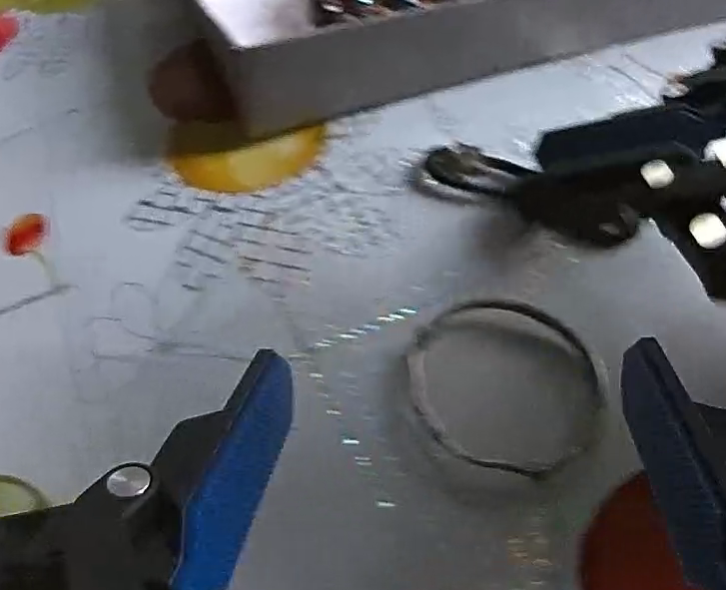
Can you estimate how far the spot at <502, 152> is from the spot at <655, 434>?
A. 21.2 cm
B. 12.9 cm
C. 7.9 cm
B
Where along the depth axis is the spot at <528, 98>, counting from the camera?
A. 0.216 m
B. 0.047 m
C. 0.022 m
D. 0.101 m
A
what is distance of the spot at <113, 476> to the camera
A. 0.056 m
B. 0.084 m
B
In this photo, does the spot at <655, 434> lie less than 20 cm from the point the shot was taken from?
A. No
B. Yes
B
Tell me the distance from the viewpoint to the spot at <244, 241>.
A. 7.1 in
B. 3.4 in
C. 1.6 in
A
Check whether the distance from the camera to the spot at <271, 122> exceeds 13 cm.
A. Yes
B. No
A
